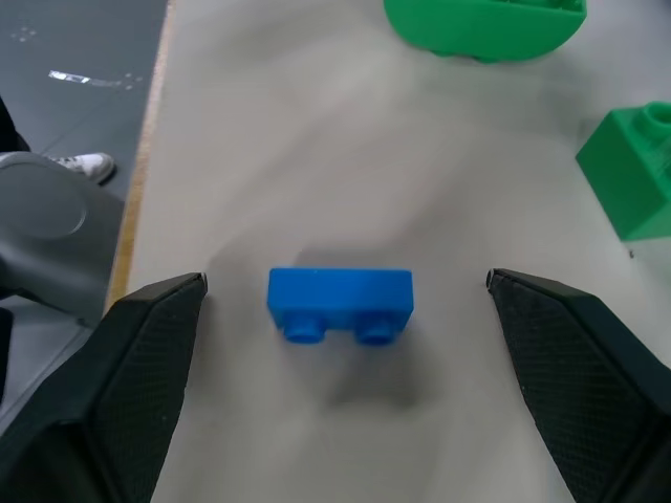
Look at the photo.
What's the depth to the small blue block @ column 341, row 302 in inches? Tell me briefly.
Roughly 3.4 in.
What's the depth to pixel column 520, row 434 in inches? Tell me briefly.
Roughly 3.3 in.
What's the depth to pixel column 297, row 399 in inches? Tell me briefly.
Roughly 3.5 in.
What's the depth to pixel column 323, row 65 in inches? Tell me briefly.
Roughly 5.5 in.
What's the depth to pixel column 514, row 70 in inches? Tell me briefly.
Roughly 5.5 in.
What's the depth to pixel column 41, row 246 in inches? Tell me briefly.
Roughly 11.2 in.
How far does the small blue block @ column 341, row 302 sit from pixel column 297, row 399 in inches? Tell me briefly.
I get 0.9 in.
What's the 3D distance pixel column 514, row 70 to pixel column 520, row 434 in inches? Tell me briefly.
The distance is about 4.5 in.
